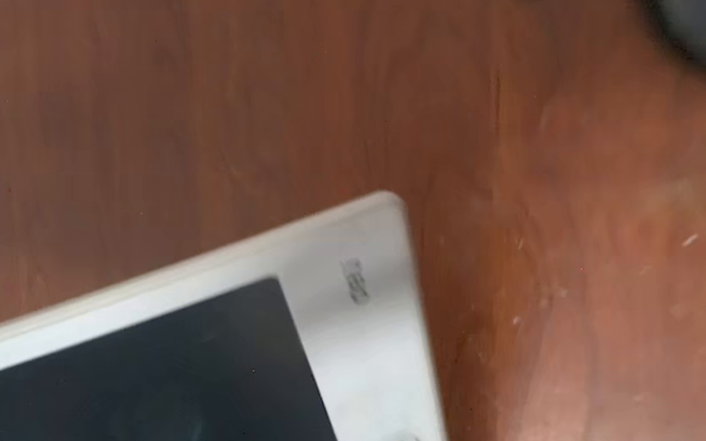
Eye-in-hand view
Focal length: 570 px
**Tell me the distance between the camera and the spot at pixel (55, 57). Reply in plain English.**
The range from the camera to the spot at pixel (55, 57) is 33.6 centimeters.

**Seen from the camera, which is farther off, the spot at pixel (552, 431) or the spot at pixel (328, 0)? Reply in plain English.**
As for the spot at pixel (552, 431) and the spot at pixel (328, 0), the farther away is the spot at pixel (328, 0).

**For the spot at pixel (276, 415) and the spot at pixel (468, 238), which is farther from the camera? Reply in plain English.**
When the spot at pixel (276, 415) and the spot at pixel (468, 238) are compared by camera distance, the farther is the spot at pixel (468, 238).

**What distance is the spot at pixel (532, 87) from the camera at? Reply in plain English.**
Judging by eye, the spot at pixel (532, 87) is 17.8 centimeters from the camera.

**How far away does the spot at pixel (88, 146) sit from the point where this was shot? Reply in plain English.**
The distance from the camera to the spot at pixel (88, 146) is 32.6 centimeters.

